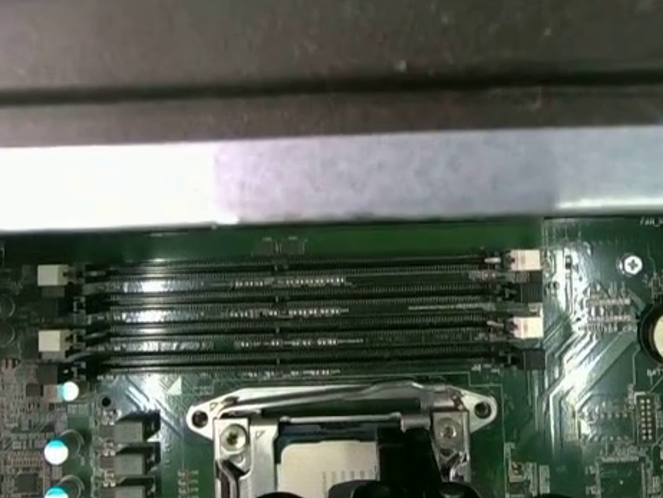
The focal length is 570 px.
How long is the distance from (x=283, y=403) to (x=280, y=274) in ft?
0.14

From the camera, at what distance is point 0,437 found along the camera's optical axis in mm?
200

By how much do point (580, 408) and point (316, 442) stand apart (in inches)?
3.48

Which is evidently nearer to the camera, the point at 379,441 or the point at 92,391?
the point at 379,441

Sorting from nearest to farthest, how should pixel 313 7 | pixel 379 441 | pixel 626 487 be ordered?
pixel 313 7 < pixel 379 441 < pixel 626 487

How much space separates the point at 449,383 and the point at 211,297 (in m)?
0.09

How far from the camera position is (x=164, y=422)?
19.6cm

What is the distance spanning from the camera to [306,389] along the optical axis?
191 mm

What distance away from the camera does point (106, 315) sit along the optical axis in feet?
0.64

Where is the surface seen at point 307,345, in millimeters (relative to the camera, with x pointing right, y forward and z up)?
(-8, 191, -32)

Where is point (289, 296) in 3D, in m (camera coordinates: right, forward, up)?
(-0.014, 0.192, -0.016)

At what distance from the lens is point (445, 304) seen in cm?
18.7

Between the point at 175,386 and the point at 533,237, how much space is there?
0.13 meters

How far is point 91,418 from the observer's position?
0.20 m

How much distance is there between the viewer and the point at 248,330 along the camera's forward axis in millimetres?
192

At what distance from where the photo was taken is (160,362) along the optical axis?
19.5 centimetres

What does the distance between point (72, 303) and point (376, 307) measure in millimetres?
99

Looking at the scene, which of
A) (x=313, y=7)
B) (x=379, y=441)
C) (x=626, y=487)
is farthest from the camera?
(x=626, y=487)

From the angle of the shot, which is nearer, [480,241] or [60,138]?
[60,138]

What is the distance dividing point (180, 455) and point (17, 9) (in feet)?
0.58

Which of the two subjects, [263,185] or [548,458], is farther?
[548,458]

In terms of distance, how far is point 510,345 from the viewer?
181 millimetres

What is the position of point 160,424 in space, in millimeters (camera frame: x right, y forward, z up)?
(-57, 196, -58)
